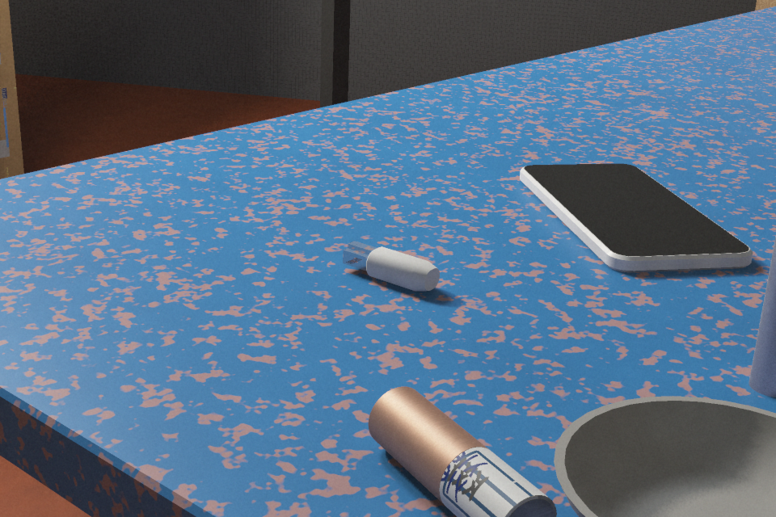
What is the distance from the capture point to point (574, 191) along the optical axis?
588mm

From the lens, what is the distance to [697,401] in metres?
0.34

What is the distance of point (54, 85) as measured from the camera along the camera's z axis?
4.02 metres

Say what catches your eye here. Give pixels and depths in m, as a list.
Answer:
- plug (392,266): 0.469 m
- phone (634,219): 0.548 m

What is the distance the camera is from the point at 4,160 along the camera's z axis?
8.309 ft

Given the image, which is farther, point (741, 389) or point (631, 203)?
point (631, 203)

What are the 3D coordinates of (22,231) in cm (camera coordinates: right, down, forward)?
(-18.0, -1.3, 52.0)

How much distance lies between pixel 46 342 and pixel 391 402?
0.499 feet

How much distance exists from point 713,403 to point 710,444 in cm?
1.3

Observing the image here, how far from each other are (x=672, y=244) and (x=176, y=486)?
0.29 m

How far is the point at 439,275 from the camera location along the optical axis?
0.47m

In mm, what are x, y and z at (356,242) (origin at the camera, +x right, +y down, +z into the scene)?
(-15, -7, 489)

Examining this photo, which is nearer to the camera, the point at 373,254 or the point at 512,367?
the point at 512,367

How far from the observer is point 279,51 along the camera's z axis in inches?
154.12

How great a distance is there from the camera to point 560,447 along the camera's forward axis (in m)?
0.31

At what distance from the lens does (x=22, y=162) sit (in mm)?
2572

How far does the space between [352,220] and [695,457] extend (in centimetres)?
26.3

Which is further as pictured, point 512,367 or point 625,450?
point 512,367
